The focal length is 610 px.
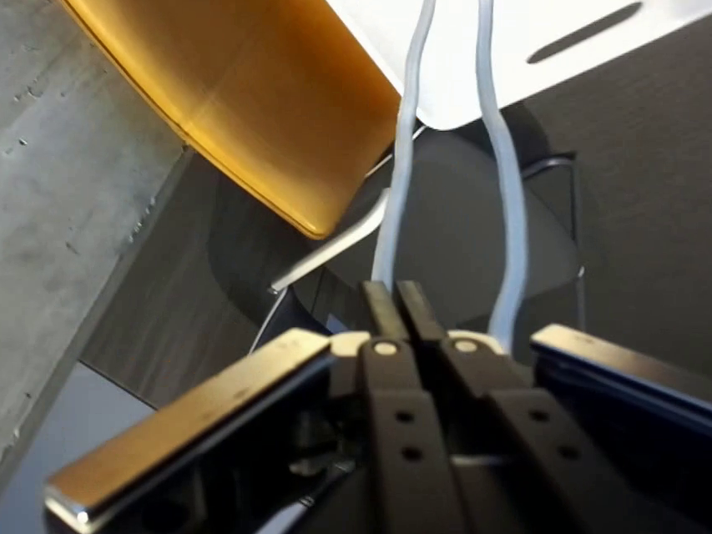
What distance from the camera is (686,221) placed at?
1.764 metres

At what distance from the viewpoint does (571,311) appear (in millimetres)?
1423

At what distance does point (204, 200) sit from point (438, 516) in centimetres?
153.4

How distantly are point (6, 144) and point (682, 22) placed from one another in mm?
555

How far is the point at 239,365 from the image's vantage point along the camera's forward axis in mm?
118

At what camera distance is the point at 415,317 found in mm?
147

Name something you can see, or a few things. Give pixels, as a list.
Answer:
- cord (514, 203)

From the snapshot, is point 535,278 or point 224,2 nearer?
point 224,2

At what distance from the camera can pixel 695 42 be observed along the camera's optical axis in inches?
55.24

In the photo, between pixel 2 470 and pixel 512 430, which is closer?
pixel 512 430

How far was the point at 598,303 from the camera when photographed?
206.7cm

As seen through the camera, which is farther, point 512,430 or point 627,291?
point 627,291

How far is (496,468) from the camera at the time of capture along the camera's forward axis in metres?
0.099

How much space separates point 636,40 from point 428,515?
54.4cm

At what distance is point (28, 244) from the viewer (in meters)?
0.480

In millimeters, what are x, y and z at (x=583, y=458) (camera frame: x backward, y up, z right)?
(-91, -27, 32)

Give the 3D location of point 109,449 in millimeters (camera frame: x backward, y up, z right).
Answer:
(-92, -29, -38)

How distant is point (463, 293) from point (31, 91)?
1.057m
